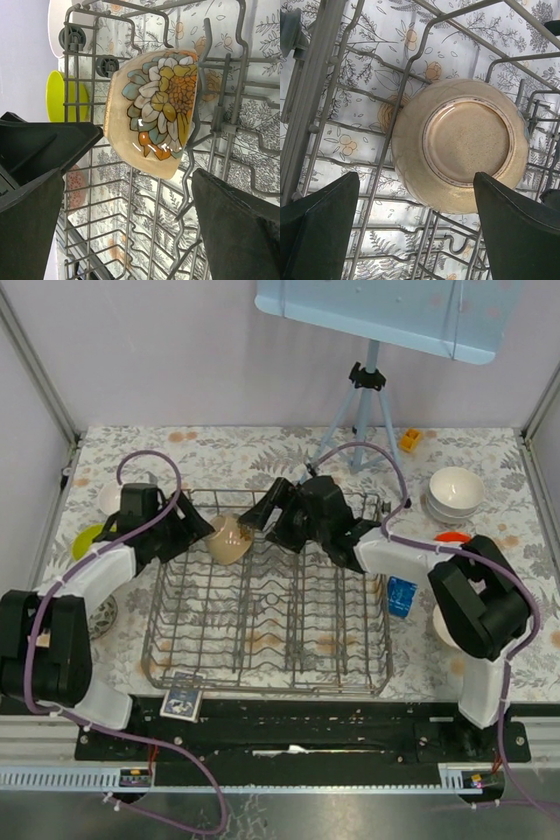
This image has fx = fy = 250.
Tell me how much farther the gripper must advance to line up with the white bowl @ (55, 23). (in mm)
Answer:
356 mm.
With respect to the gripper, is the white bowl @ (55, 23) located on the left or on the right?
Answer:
I'm going with left.
